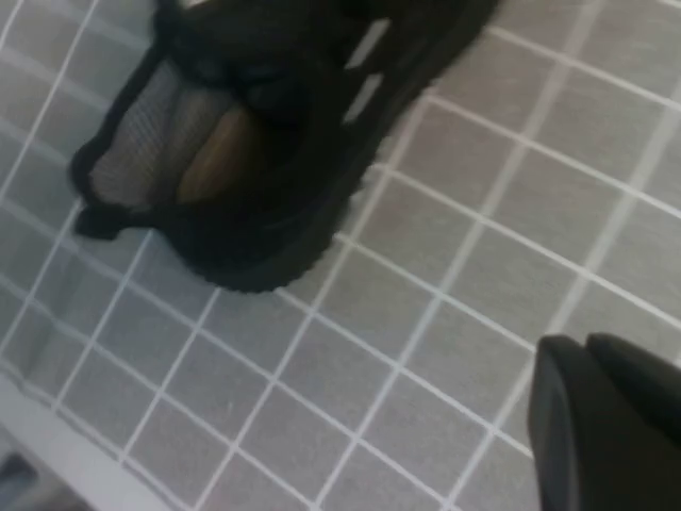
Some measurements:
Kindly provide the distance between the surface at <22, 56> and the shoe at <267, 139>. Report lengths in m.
About 0.167 m, straight-line.
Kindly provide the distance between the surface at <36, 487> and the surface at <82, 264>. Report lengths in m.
About 0.121 m, straight-line.
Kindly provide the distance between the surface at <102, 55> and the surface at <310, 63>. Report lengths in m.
About 0.132 m, straight-line.
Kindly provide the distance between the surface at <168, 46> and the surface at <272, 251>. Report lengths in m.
About 0.126 m, straight-line.
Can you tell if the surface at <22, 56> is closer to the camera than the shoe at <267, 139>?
No
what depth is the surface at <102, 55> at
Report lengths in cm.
It's about 35.3 cm away.
